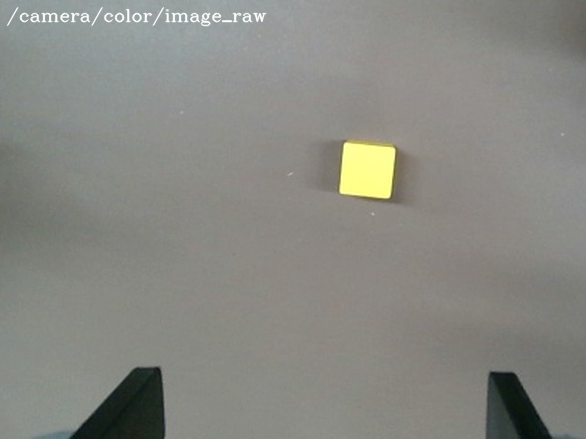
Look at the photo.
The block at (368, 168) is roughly 5.2 cm across.
